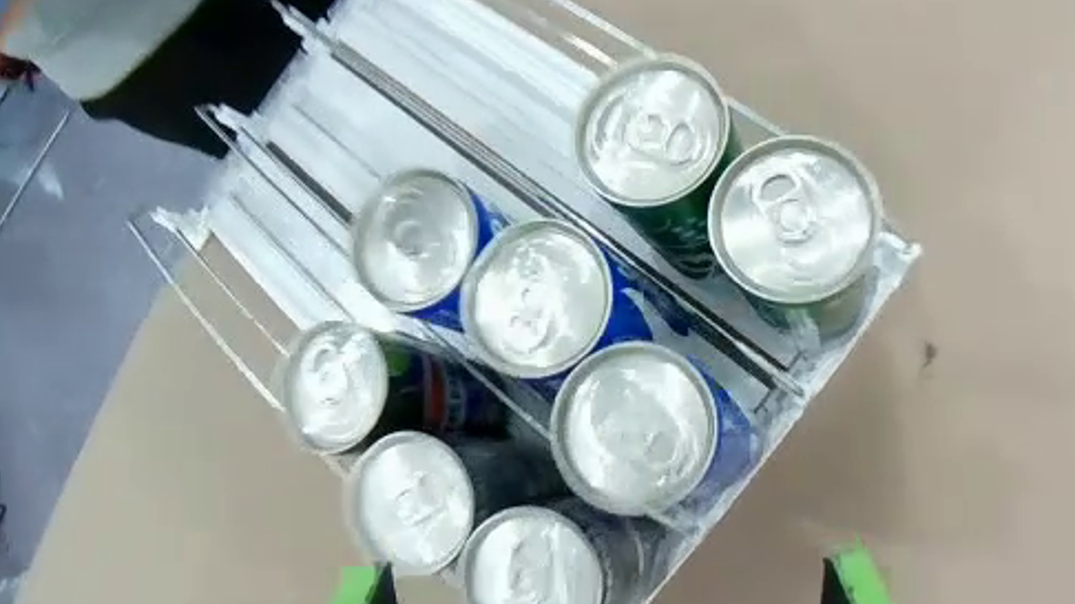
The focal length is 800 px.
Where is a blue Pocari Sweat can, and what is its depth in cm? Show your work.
Position in the image: (649, 439)
Endpoints: (583, 499), (707, 375)
Size in pixels = √((707 − 583)² + (499 − 375)²) = 175 px
Real size ≈ 5.3 cm
Distance from the camera = focal length × real size ÷ size in pixels = 800 × 5.3 ÷ 175 = 24.2 cm
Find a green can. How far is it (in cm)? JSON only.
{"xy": [655, 120], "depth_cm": 25.0}
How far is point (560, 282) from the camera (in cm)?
25.4
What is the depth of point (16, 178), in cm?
191.3
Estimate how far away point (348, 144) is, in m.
0.45
